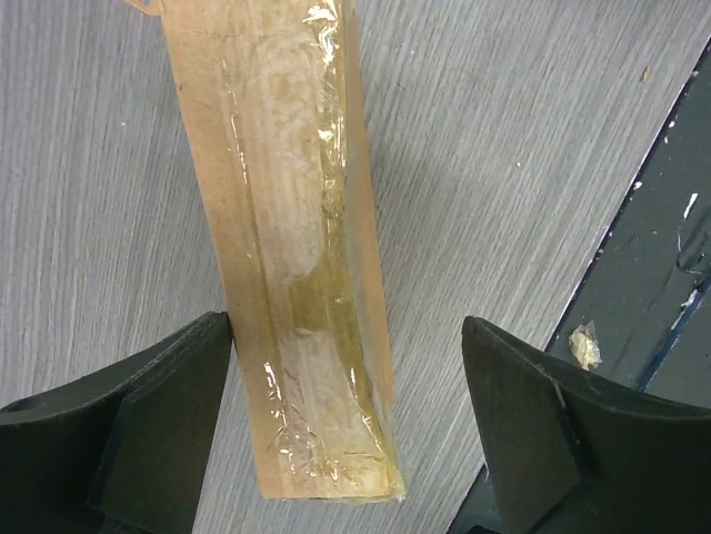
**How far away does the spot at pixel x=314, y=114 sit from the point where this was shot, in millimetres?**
118

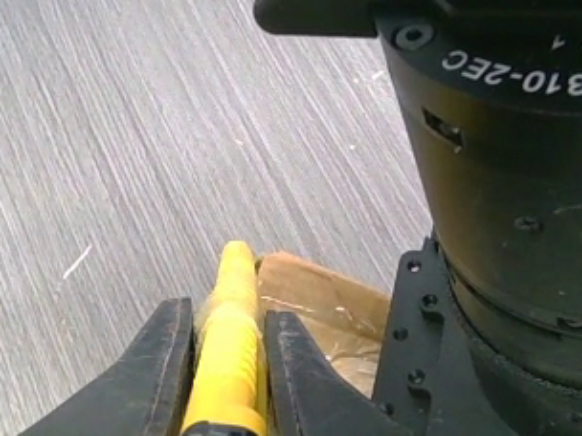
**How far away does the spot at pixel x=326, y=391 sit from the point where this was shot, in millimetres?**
99

